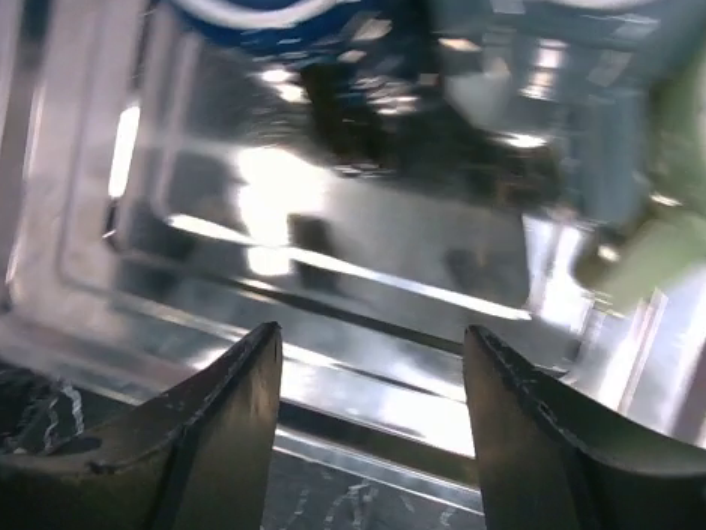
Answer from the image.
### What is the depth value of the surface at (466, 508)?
About 26.1 cm.

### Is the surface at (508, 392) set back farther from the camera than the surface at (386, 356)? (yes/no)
No.

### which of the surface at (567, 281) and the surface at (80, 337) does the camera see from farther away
The surface at (80, 337).

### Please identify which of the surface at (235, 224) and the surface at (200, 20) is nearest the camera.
The surface at (200, 20).

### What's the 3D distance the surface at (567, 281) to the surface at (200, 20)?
About 17.0 cm.

